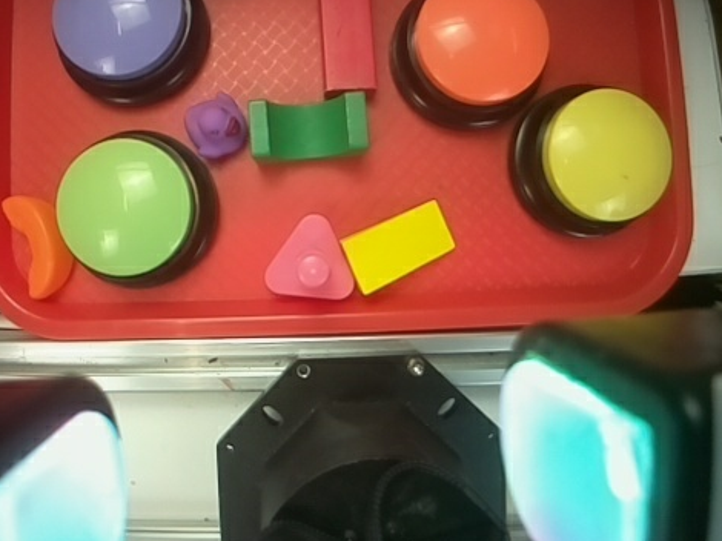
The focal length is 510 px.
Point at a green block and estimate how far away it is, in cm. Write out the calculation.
Position in the image: (306, 131)
Endpoints: (248, 133), (368, 122)
Span in the image = √((368 − 248)² + (133 − 122)²) = 121 px
True span ≈ 6.2 cm
Depth = focal length × true span ÷ span in the image = 510 × 6.2 ÷ 121 = 26.1 cm
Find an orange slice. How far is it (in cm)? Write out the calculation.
Position in the image: (34, 246)
Endpoints: (26, 196), (56, 293)
Span in the image = √((56 − 26)² + (293 − 196)²) = 102 px
True span ≈ 5.6 cm
Depth = focal length × true span ÷ span in the image = 510 × 5.6 ÷ 102 = 28.0 cm
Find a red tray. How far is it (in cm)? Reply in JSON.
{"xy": [647, 33], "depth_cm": 29.8}
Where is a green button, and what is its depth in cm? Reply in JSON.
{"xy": [129, 206], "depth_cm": 25.5}
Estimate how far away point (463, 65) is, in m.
0.259
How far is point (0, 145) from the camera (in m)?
0.283
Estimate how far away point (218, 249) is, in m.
0.287
